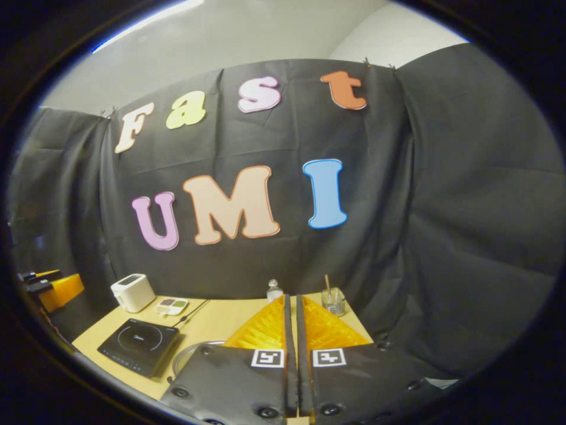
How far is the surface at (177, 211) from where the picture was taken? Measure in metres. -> 0.736 metres
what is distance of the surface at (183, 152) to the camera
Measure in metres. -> 0.707 metres
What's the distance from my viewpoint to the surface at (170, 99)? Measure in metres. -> 0.642 metres
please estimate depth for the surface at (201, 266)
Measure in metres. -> 0.789 metres
